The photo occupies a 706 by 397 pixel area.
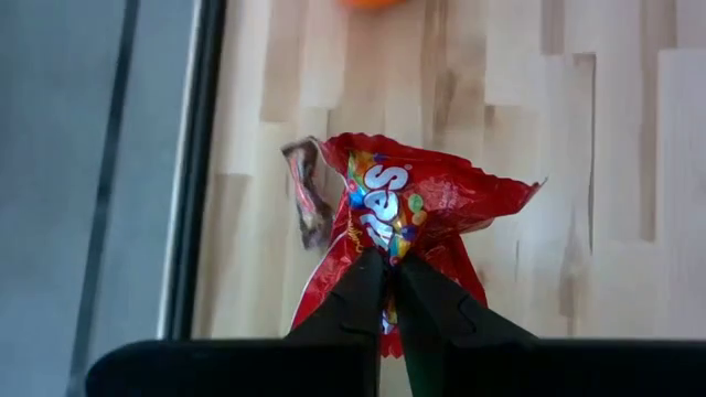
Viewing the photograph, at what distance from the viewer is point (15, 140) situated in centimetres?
160.9

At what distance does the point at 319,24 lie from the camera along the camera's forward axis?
14.12 inches

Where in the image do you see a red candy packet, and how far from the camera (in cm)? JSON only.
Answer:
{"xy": [410, 207], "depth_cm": 9.3}

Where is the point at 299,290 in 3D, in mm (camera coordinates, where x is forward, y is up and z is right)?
(338, -84, -54)

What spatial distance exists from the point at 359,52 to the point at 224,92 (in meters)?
0.149

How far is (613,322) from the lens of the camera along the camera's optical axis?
275 mm

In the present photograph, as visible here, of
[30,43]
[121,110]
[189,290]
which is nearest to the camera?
[189,290]

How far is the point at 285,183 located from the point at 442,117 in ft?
0.531

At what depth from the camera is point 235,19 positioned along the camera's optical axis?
0.383 m

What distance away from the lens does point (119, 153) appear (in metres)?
1.458

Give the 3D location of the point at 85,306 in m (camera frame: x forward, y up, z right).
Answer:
(1.439, -0.425, -1.102)

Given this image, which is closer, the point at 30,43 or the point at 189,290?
the point at 189,290

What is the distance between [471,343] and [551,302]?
0.277 m

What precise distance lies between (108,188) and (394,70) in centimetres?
154.1

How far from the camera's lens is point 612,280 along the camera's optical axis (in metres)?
0.278

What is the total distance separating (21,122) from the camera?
5.284 ft

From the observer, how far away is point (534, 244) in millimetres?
294

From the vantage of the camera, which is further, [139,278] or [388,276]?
[139,278]
